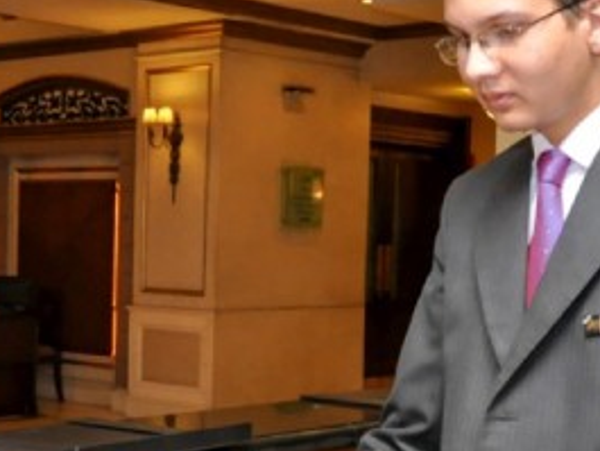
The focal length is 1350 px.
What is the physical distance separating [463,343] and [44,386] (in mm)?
10571

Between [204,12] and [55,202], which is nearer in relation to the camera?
[204,12]

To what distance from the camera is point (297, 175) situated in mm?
11219

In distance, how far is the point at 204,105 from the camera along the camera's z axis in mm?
10588

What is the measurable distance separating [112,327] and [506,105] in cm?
1030

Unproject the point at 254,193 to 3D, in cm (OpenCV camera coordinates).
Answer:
(-37, -25, 1085)

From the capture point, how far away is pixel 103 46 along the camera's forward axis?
36.9ft

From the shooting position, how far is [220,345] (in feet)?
34.3

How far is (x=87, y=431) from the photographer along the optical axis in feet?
8.79

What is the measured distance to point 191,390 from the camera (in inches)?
414

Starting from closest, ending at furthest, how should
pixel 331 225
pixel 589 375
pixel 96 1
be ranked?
pixel 589 375
pixel 96 1
pixel 331 225

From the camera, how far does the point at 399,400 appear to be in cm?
169

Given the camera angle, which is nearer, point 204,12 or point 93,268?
point 204,12

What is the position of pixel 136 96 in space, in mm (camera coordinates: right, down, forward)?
(-1335, -1058, 11070)

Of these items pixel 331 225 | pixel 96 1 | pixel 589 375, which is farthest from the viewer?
pixel 331 225

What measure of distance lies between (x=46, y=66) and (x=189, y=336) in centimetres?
280

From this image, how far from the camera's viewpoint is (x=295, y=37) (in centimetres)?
1094

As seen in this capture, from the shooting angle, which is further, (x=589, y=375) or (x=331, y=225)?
(x=331, y=225)

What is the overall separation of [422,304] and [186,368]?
8.96 metres

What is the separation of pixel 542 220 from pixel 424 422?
0.28 metres

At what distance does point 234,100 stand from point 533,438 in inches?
363

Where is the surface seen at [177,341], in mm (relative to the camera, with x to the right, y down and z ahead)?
(-964, 912, 10638)

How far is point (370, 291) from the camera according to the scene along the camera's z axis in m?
13.0
